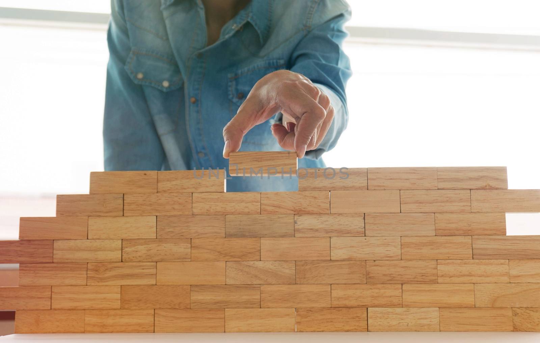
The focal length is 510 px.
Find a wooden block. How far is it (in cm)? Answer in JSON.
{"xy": [364, 201], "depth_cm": 54.5}
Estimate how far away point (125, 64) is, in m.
0.742
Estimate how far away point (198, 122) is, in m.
0.731
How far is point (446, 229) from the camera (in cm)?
54.0
